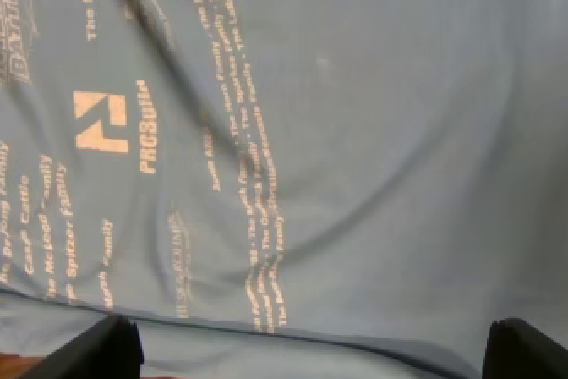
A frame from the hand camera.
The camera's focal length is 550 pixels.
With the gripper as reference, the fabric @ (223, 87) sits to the left.
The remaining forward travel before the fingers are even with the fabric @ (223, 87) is 230 mm.
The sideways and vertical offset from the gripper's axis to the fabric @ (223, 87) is 52 mm left and 30 mm down.
